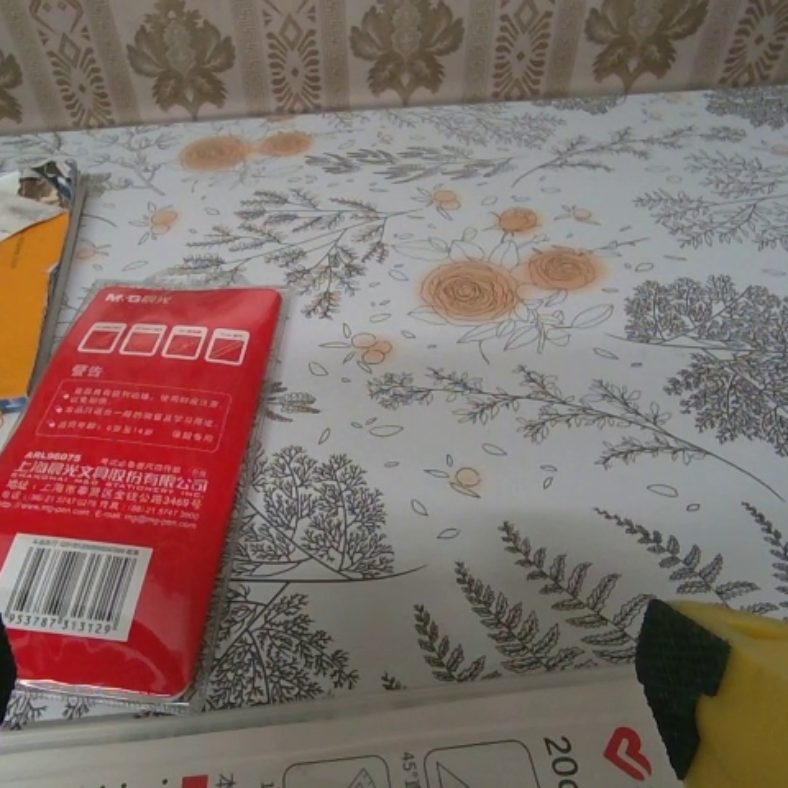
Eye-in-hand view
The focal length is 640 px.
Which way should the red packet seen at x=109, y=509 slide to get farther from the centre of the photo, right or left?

Left

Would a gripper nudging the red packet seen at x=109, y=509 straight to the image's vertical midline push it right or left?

Right

